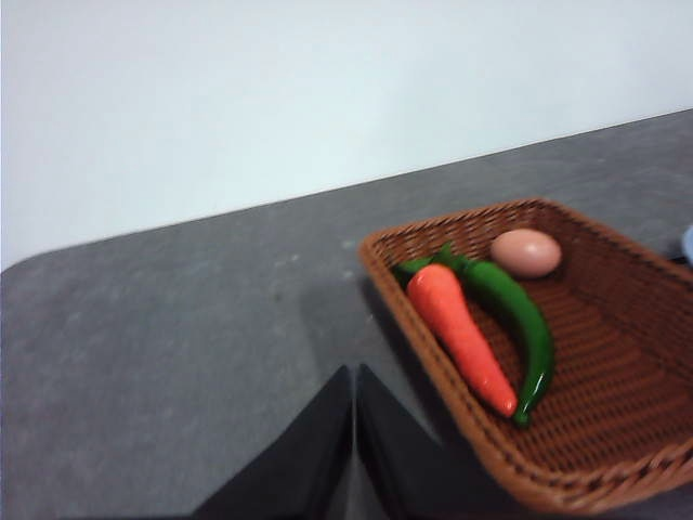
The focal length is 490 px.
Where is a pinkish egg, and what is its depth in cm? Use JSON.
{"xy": [525, 251], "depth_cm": 42.6}
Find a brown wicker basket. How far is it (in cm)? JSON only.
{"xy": [606, 358], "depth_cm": 34.5}
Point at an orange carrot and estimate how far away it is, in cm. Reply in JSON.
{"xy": [461, 329], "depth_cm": 34.3}
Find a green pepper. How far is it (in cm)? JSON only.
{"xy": [519, 321], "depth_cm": 35.2}
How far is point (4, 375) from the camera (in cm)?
44.7
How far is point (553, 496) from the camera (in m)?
0.203
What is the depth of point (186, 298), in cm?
52.9
